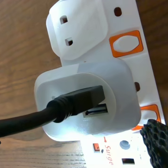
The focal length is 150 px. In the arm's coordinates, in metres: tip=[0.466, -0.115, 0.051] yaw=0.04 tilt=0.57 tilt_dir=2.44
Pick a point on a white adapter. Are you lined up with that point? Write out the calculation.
White adapter: at (54, 88)
Going straight down, the gripper lands at: (63, 138)
Gap right in the picture ≈ -0.006 m
Gap up in the picture ≈ 0.031 m
Picture right, in the arm's axes = (cos(yaw), sin(yaw)) = (cos(0.04), sin(0.04)) = (0.999, 0.040)
Picture up, in the arm's axes = (-sin(yaw), cos(yaw)) = (-0.040, 0.999)
Move = gap right * picture right + gap up * picture up = -0.006 * (0.999, 0.040) + 0.031 * (-0.040, 0.999) = (-0.007, 0.031) m
Target = tip + move = (0.466, -0.115) + (-0.007, 0.031) = (0.459, -0.084) m
Distance to move = sqrt((-0.007)^2 + 0.031^2) = 0.032 m
Lined up (within 0.02 m)? 0.032 >= 0.02, so no
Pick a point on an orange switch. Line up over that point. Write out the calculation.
Orange switch: at (127, 44)
Going straight down, the gripper lands at: (63, 138)
Gap right in the picture ≈ 0.033 m
Gap up in the picture ≈ 0.062 m
Picture right, in the arm's axes = (cos(yaw), sin(yaw)) = (cos(0.04), sin(0.04)) = (0.999, 0.040)
Picture up, in the arm's axes = (-sin(yaw), cos(yaw)) = (-0.040, 0.999)
Move = gap right * picture right + gap up * picture up = 0.033 * (0.999, 0.040) + 0.062 * (-0.040, 0.999) = (0.030, 0.063) m
Target = tip + move = (0.466, -0.115) + (0.030, 0.063) = (0.496, -0.052) m
Distance to move = sqrt(0.030^2 + 0.063^2) = 0.070 m
Already lined up (within 0.02 m)? 0.070 >= 0.02, so no
